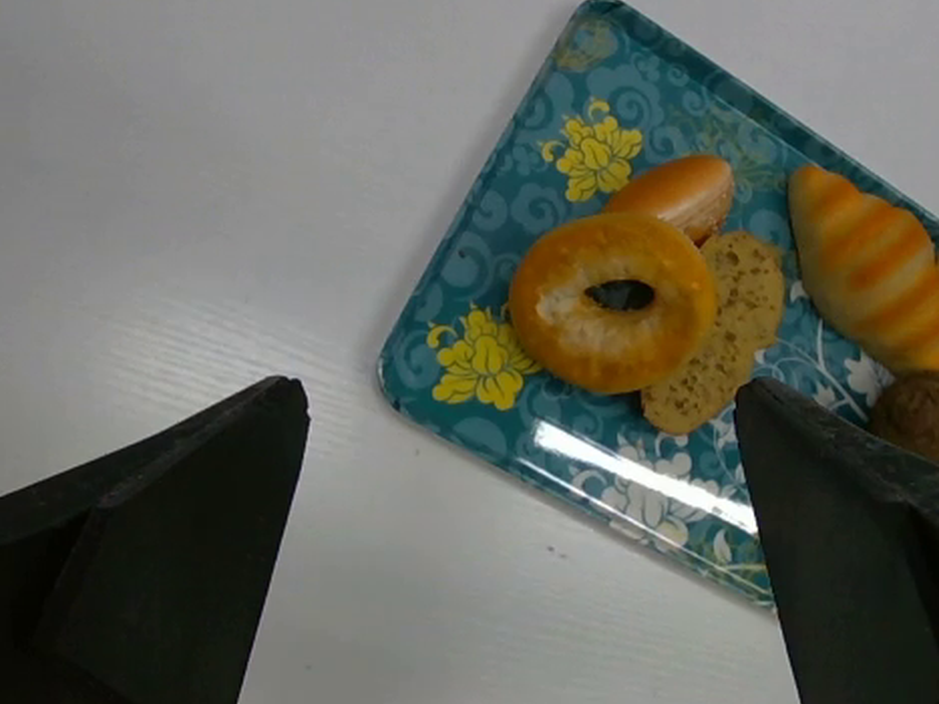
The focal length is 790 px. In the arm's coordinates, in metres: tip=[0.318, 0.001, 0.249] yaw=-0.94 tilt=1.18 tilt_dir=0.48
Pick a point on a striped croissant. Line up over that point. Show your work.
Striped croissant: at (873, 268)
Spot straight below the gripper: (372, 461)
Gap right in the image: about 0.257 m
Gap up in the image: about 0.103 m
Image right, in the arm's axes = (cos(yaw), sin(yaw)) = (cos(-0.94), sin(-0.94)) = (0.590, -0.808)
Image up, in the arm's axes = (-sin(yaw), cos(yaw)) = (0.808, 0.590)
Move = gap right * image right + gap up * image up = 0.257 * (0.590, -0.808) + 0.103 * (0.808, 0.590) = (0.235, -0.147) m
Target = tip + move = (0.318, 0.001) + (0.235, -0.147) = (0.553, -0.146) m
Distance to move = sqrt(0.235^2 + (-0.147)^2) = 0.277 m
Already lined up (within 0.02 m)? 0.277 >= 0.02, so no
